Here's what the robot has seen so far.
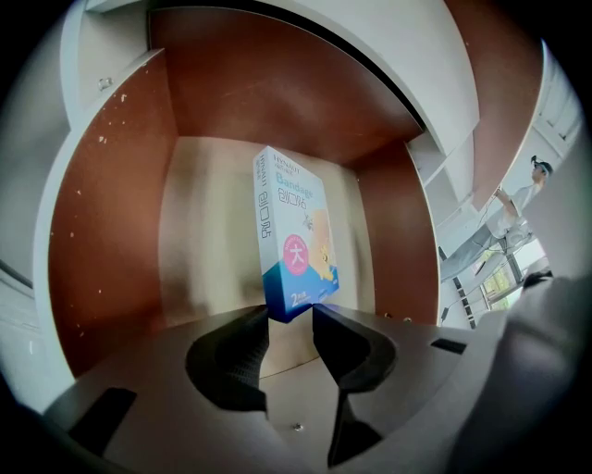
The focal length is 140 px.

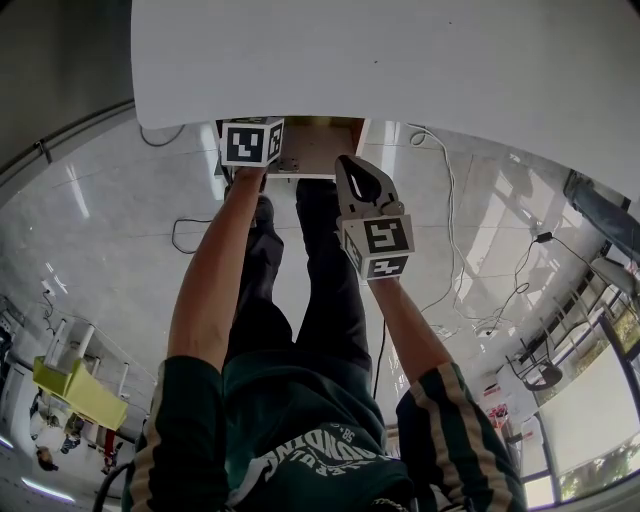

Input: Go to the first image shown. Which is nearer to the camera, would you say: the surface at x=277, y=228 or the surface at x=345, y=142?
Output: The surface at x=277, y=228, I think.
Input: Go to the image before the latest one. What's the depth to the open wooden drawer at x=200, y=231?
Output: Close to 9.6 centimeters.
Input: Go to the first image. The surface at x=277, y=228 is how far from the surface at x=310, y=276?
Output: Around 4.4 centimeters, point to point.
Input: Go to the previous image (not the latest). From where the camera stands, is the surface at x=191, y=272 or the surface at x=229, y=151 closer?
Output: The surface at x=191, y=272 is closest.
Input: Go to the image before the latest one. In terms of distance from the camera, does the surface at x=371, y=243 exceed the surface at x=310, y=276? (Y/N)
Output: Y.
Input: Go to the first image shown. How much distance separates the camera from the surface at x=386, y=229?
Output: Roughly 15.4 centimeters.
